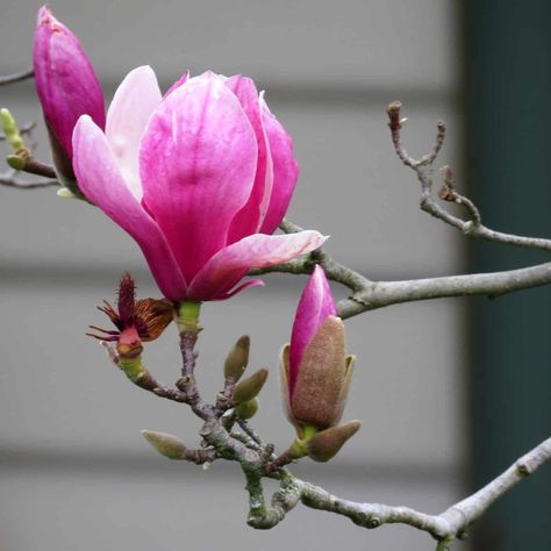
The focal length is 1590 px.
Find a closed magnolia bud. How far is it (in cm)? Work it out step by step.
Location: (63, 85)
Opposite edges: (44, 6), (72, 190)
Size in the image = √((72 - 44)² + (190 - 6)²) = 186 px
Actual size ≈ 6.9 cm
Distance = focal length · actual size / size in the image = 1590 · 6.9 / 186 = 59.0 cm
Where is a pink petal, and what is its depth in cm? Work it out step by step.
Location: (198, 169)
Opposite edges: (188, 280), (205, 76)
Size in the image = √((205 - 188)² + (280 - 76)²) = 205 px
Actual size ≈ 7.4 cm
Distance = focal length · actual size / size in the image = 1590 · 7.4 / 205 = 57.4 cm
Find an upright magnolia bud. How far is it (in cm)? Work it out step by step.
Location: (316, 371)
Opposite edges: (316, 266), (319, 459)
Size in the image = √((319 - 316)² + (459 - 266)²) = 193 px
Actual size ≈ 7.3 cm
Distance = focal length · actual size / size in the image = 1590 · 7.3 / 193 = 60.1 cm
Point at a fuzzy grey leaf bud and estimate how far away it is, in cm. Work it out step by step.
Location: (330, 441)
Opposite edges: (309, 456), (358, 422)
Size in the image = √((358 - 309)² + (456 - 422)²) = 60 px
Actual size ≈ 2.2 cm
Distance = focal length · actual size / size in the image = 1590 · 2.2 / 60 = 58.3 cm
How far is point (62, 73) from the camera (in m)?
0.59
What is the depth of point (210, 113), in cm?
56.2
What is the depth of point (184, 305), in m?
0.60
